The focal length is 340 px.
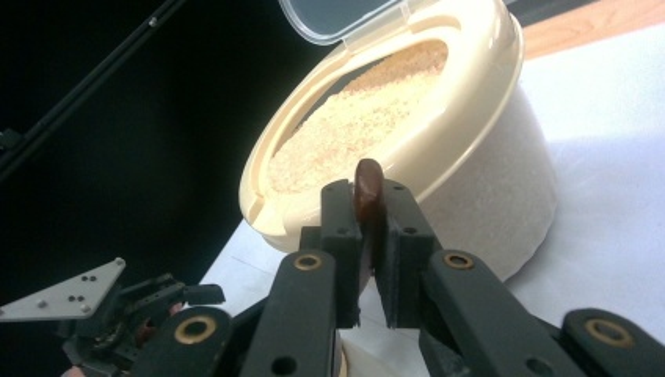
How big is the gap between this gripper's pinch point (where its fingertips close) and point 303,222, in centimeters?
5.5

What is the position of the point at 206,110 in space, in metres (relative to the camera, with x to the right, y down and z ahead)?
(-0.424, -0.260, 1.148)

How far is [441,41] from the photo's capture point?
0.19 metres

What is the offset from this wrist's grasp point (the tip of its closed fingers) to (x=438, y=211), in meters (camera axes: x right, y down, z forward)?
(0.043, 0.005, 0.053)

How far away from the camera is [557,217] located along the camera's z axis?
9.20 inches

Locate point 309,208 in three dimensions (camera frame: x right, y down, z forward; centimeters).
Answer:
(-1.0, 0.9, 16.1)

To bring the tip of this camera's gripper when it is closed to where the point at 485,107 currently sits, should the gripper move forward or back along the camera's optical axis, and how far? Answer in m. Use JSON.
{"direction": "forward", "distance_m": 0.031}

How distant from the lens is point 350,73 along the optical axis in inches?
10.52

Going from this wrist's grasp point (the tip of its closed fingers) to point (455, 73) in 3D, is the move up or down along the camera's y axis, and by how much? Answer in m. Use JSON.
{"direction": "up", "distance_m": 0.057}

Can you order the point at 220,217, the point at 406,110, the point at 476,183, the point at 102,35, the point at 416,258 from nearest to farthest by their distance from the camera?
the point at 416,258 < the point at 476,183 < the point at 406,110 < the point at 102,35 < the point at 220,217

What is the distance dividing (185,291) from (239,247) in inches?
7.48

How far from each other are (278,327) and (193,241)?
1.18 m

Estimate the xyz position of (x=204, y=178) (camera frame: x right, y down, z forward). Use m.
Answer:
(-0.429, -0.033, 1.149)

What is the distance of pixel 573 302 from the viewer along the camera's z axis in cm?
19.8

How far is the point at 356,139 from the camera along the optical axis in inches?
8.39

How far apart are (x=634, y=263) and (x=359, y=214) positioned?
0.631 feet

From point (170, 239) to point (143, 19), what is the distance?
683mm

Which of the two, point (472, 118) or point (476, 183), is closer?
point (472, 118)

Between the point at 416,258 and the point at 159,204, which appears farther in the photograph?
the point at 159,204

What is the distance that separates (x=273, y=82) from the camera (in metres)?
1.30

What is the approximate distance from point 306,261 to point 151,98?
1.15 m

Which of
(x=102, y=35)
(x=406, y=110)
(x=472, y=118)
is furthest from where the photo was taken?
(x=102, y=35)

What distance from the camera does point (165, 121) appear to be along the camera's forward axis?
107.1cm

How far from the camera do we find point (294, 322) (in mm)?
55

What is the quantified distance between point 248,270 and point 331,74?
314 millimetres

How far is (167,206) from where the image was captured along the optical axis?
107.7 cm

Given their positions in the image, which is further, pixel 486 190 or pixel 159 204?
pixel 159 204
